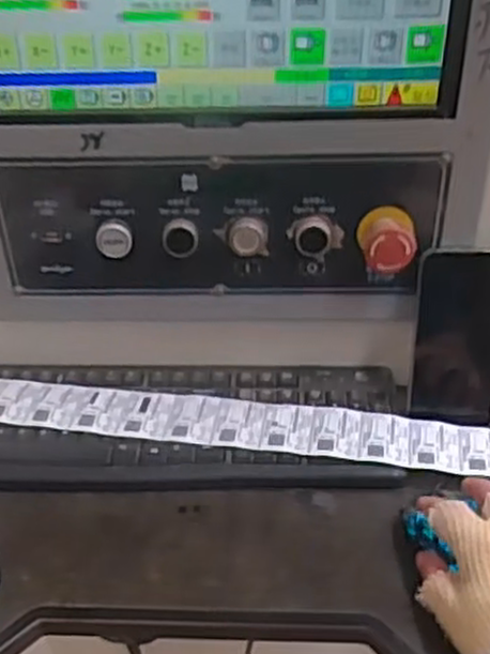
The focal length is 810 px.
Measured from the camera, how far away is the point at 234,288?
716mm

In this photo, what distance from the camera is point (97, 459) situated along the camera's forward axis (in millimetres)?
680

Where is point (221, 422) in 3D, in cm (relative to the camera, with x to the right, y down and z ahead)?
(-2.0, 8.3, 69.9)

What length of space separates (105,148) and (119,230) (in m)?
0.065

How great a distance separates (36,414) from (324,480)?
10.22 inches

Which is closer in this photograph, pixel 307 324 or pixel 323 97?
pixel 323 97

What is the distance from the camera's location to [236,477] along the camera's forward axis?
0.666m

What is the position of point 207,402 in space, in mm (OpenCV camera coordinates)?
(-34, 68, 720)

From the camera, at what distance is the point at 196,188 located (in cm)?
66.1

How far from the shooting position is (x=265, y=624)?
56.9cm

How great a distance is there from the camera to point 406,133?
25.13 inches

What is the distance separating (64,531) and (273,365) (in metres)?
0.252

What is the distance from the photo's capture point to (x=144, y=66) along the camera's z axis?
62.1 cm

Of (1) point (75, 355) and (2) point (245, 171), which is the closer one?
(2) point (245, 171)

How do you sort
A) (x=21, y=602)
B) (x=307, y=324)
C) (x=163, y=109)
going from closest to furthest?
(x=21, y=602) < (x=163, y=109) < (x=307, y=324)

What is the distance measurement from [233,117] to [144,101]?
0.068 m

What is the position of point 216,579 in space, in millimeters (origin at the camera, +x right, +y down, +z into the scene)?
(-21, 187, 586)

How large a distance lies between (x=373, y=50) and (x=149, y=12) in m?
0.161

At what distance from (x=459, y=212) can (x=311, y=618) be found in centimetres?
33.7

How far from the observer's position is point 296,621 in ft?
1.830

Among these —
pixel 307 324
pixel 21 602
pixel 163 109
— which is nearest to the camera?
pixel 21 602

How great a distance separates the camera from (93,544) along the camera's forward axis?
618mm
